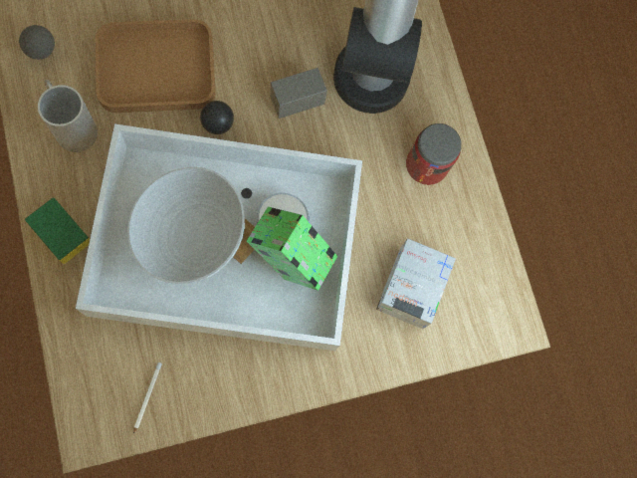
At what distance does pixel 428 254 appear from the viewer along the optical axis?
4.048 feet

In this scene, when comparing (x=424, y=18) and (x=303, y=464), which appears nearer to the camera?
(x=424, y=18)

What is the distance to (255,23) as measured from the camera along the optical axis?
54.59 inches

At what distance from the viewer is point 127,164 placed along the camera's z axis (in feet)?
4.266

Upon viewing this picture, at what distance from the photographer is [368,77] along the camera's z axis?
50.75 inches

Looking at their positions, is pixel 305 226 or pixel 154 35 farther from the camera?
pixel 154 35

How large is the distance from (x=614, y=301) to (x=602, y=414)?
0.315 meters

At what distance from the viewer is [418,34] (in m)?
1.211

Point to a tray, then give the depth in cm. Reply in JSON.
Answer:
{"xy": [154, 66], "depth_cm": 134.8}

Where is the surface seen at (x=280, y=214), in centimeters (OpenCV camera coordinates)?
(-5.8, -3.7, 117.1)

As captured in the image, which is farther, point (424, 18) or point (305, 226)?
point (424, 18)

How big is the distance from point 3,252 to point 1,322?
0.187m

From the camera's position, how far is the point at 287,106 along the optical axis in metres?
1.304

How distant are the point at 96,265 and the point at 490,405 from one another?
4.063 ft

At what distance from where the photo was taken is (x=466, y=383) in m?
2.077

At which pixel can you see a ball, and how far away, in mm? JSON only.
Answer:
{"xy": [37, 42], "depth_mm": 1290}

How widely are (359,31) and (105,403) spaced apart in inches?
27.49

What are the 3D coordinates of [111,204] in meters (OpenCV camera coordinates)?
(-0.335, -0.056, 1.262)

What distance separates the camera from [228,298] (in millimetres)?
1257
